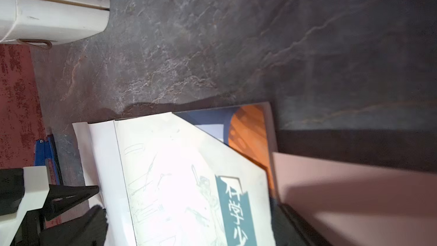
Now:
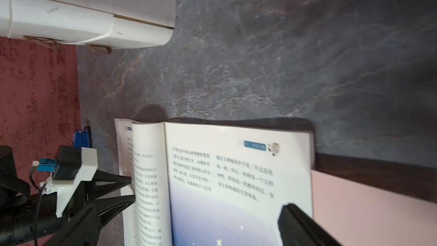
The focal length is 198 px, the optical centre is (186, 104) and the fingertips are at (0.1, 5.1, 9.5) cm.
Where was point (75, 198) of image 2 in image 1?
[25, 229]
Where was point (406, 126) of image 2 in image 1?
[366, 92]
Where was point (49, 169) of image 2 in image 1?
out of view
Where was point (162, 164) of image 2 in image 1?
[118, 167]
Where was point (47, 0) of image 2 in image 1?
out of view
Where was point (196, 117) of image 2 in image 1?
[142, 111]
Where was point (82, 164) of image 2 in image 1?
[25, 191]
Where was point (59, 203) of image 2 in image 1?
[1, 241]
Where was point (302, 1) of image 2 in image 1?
out of view
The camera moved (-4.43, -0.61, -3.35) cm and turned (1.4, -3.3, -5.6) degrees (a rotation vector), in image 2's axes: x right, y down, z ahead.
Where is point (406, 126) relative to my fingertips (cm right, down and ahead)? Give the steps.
Match in image 1: (366, 92)
Lens distortion: small
Corrected for the turn = (366, 92) rotated by (-1.4, 3.3, 5.6) degrees = (388, 115)
Disparity in x = 388 - 406 = -18 px
Pixels from centre = 388 - 186 = 202 px
Depth = (focal length * move right - pixels from centre * move ahead) / disparity = (198 * (-4.43) - 202 * (-3.35)) / (-18) = (-877.14 - (-676.7)) / (-18) = -200.44 / (-18) = 11.1 cm
Right of the camera = (x - centre x) * depth / focal length = (406 - 186) * 11.1 / 198 = 12.3 cm
Down from the camera = (y - centre y) * depth / focal length = (126 - 104) * 11.1 / 198 = 1.2 cm
From the fingertips = (right, down, depth) - fingertips = (12.3, 1.2, 11.1) - (0.1, 5.1, 9.5) = (12.2, -3.9, 1.6) cm
Would the fingertips close on that exact spot? no
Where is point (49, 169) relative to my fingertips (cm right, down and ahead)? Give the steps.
Match in image 1: out of view, so can't triangulate
Depth by eye: about 24.2 cm
Right of the camera: about -16.9 cm
Down from the camera: about 7.4 cm
From the fingertips = (right, down, depth) - fingertips = (-16.9, 7.4, 24.2) - (0.1, 5.1, 9.5) = (-17.0, 2.3, 14.7) cm
Would the fingertips close on that exact spot? no
